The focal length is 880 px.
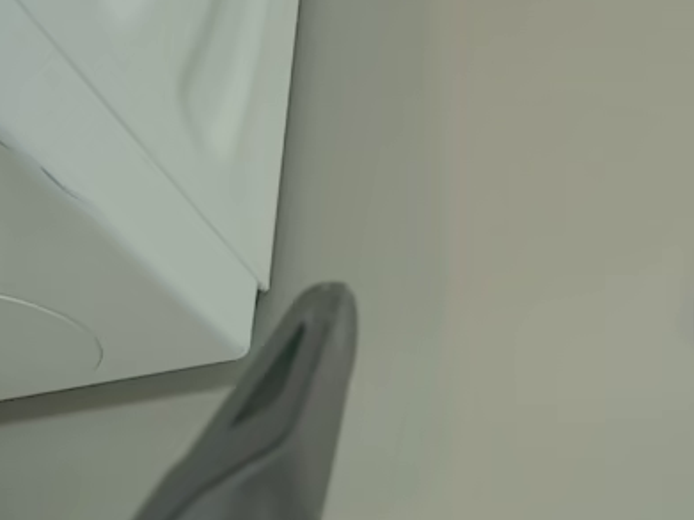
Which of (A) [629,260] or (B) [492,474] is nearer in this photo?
(B) [492,474]

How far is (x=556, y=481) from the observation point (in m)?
0.40

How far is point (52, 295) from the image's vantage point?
1.390ft

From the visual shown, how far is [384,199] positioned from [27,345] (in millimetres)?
222

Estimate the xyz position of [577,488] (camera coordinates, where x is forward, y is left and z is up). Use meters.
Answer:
(0.396, -0.108, -0.109)

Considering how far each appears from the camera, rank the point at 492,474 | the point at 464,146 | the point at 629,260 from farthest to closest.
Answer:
the point at 464,146 → the point at 629,260 → the point at 492,474

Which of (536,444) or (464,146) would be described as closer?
(536,444)

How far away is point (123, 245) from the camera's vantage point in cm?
39.6

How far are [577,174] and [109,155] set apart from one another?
266mm

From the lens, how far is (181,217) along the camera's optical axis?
1.452ft

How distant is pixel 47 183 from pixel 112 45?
0.279ft

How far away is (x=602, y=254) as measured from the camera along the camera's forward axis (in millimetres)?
472

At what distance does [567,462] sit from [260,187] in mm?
250

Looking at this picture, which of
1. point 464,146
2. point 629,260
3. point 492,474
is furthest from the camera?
point 464,146

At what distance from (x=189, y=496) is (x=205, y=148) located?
1.345 feet

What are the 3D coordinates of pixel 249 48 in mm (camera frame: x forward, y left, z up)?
(574, 60, 133)

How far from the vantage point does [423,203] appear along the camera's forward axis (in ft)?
1.79

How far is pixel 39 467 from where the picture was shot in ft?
1.73

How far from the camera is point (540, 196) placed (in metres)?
0.52

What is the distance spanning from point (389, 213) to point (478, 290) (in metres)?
0.09

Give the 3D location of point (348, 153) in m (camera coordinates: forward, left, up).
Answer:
(0.600, -0.001, 0.072)

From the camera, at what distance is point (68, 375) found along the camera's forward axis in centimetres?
49.0
